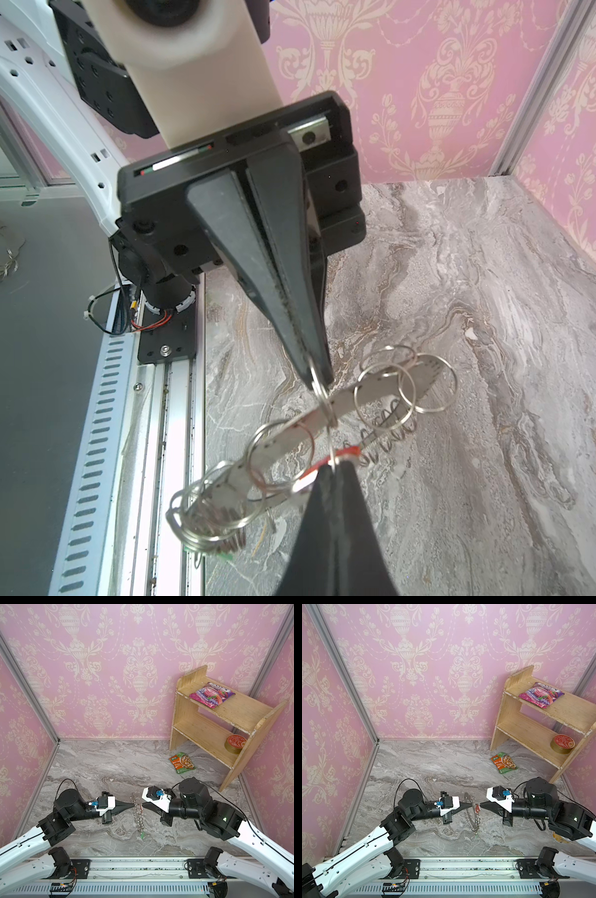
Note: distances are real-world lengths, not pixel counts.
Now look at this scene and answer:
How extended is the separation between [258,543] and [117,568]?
128mm

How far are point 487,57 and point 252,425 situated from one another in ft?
2.503

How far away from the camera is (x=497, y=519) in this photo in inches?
13.72

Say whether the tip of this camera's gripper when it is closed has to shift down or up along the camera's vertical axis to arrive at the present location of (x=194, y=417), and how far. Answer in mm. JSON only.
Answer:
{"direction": "down", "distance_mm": 84}

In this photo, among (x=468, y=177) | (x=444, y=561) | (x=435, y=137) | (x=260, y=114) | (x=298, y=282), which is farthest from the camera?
(x=468, y=177)

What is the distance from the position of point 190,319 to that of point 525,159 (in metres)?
0.821

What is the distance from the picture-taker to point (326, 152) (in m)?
0.154

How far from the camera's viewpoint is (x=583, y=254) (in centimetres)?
60.0

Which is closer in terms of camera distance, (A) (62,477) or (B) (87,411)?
(A) (62,477)

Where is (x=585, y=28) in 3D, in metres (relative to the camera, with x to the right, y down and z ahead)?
(0.552, -0.487, 0.575)

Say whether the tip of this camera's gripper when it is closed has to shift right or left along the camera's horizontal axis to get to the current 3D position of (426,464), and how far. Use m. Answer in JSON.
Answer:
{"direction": "right", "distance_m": 0.142}

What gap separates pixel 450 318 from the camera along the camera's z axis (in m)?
0.506

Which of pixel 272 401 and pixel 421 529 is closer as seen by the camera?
pixel 421 529

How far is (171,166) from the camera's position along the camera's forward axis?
0.461 feet

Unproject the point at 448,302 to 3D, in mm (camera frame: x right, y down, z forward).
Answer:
(246, 7, 524)

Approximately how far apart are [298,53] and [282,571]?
69.3 cm

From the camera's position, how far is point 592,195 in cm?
59.9

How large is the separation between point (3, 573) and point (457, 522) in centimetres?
43.3

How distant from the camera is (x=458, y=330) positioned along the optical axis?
49.3 centimetres

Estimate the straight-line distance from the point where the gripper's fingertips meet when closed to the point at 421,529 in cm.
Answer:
33.2

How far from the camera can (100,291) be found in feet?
1.743

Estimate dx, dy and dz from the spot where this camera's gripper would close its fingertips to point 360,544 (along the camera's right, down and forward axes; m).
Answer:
(0.003, -0.004, -0.030)

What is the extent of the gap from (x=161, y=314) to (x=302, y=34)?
0.493m

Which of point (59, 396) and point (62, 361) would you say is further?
point (62, 361)

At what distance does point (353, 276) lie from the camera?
555mm

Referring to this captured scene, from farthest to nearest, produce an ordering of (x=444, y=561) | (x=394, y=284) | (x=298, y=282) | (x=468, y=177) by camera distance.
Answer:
(x=468, y=177) > (x=394, y=284) > (x=444, y=561) > (x=298, y=282)

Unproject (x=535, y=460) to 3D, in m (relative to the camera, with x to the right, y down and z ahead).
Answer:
(0.290, 0.185, 0.381)
